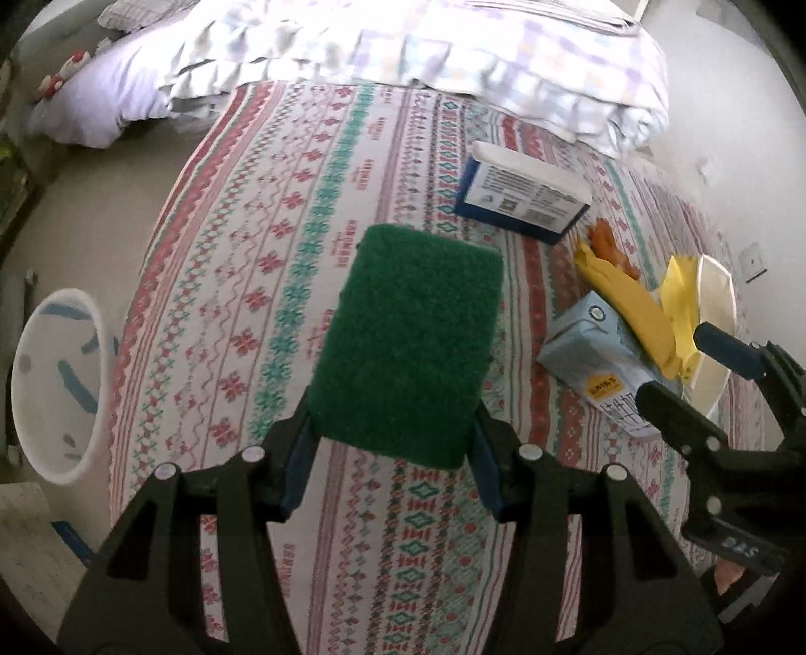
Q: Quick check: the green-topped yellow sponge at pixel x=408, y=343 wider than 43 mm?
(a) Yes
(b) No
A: a
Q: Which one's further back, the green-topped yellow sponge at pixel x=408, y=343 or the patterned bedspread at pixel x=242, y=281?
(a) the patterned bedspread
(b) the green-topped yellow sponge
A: a
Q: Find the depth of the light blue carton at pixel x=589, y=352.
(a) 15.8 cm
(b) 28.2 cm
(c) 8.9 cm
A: a
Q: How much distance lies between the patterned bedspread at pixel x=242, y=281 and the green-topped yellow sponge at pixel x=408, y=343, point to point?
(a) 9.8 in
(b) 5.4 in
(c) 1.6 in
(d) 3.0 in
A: b
